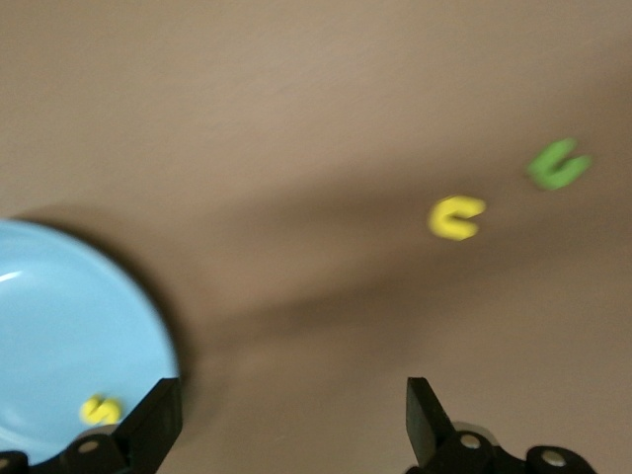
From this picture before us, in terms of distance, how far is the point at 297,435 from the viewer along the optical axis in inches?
11.00

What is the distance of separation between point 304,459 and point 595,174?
0.905 feet

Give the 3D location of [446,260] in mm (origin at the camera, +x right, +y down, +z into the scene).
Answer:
(81, 12, 243)

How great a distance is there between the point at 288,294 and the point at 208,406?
10.5 cm

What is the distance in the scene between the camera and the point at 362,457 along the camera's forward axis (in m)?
0.283

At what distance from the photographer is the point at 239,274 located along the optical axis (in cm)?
24.8

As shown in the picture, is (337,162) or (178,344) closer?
(337,162)

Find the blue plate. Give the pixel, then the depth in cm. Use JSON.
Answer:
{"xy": [59, 315], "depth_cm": 25.2}

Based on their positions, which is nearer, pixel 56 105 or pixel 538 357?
pixel 56 105

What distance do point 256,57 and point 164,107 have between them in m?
0.061

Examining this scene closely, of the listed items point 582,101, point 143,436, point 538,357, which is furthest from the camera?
point 538,357

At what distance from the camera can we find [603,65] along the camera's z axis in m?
0.213

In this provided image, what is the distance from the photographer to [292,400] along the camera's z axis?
0.272m

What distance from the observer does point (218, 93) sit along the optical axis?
22.1 centimetres

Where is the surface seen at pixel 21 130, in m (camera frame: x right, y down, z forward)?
(-0.179, -0.067, 0.228)

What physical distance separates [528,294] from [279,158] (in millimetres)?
182

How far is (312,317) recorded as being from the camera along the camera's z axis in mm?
255

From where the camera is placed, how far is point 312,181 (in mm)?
232
